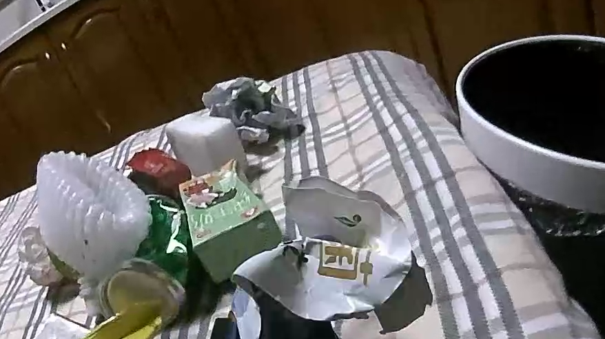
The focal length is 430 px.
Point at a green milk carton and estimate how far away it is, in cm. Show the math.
Location: (233, 225)
Opposite edges: (192, 240), (257, 196)
Apparent size = √((257 - 192)² + (240 - 196)²) = 78 px
True size ≈ 4.5 cm
Distance = focal length · true size / apparent size = 430 · 4.5 / 78 = 24.8 cm
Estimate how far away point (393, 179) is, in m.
0.24
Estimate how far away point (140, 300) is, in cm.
22.9
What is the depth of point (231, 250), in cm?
23.7
